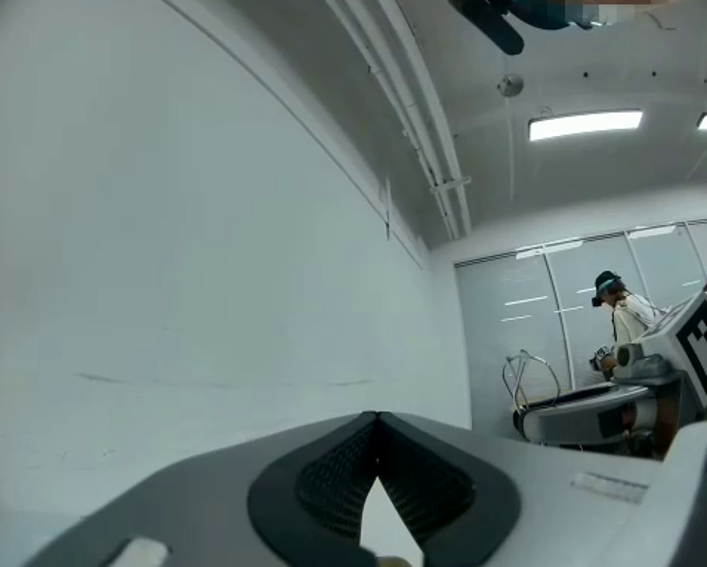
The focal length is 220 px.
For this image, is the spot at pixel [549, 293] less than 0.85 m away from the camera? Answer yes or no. No
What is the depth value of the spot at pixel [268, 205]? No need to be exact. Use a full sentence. The distance from the camera to the spot at pixel [268, 205] is 68 cm.
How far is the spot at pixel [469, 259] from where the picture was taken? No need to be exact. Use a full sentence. The spot at pixel [469, 259] appears at a camera distance of 238 cm.
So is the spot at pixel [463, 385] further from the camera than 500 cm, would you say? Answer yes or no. No
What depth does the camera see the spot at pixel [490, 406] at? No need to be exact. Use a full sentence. In this image, the depth of the spot at pixel [490, 406] is roughly 178 cm.
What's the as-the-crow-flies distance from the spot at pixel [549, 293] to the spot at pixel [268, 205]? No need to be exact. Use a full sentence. As the crow flies, the spot at pixel [549, 293] to the spot at pixel [268, 205] is 257 cm.
